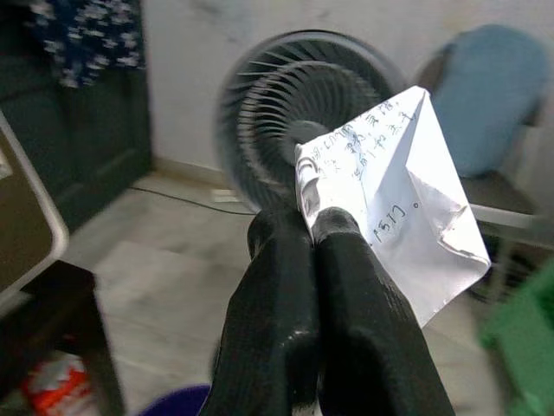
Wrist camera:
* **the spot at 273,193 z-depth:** 19.6 inches
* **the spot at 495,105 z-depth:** 40.1 inches
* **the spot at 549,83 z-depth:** 39.9 inches
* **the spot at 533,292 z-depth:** 34.9 inches
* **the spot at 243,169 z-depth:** 19.5 inches
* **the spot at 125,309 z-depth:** 37.7 inches
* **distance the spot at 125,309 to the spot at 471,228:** 40.4 inches
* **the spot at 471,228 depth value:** 3.6 inches
